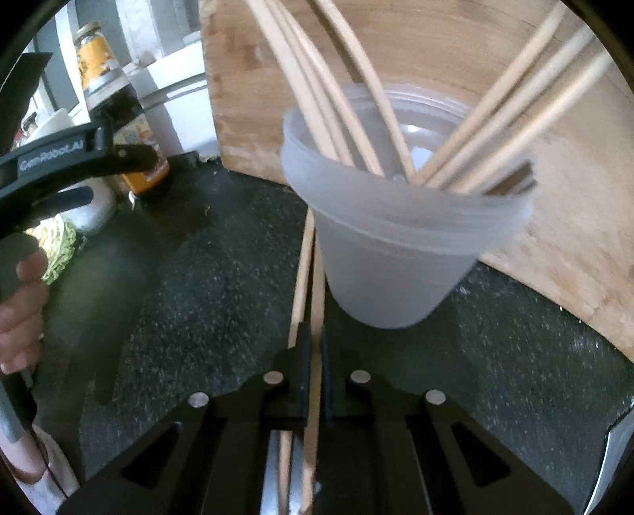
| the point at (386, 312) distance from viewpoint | 0.109 m |
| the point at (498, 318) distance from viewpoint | 0.125 m |
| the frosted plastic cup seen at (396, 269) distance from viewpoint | 0.073 m |
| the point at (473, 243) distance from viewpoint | 0.051 m |
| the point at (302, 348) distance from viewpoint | 0.097 m |
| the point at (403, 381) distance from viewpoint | 0.115 m |
